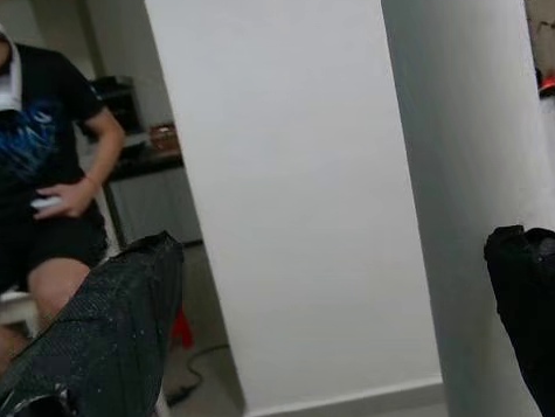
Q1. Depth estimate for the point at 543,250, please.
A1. 8.3 cm

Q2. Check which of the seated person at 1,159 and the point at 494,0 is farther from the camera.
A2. The seated person at 1,159

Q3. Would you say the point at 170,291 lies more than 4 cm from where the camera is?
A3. Yep

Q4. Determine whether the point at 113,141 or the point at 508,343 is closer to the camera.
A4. The point at 508,343

